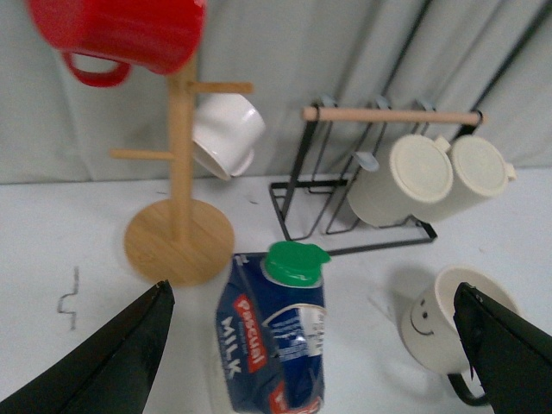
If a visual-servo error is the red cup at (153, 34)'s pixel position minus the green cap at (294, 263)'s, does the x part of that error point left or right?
left
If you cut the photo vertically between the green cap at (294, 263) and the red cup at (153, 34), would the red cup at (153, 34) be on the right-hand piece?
no
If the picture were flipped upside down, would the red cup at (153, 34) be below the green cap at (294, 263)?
yes
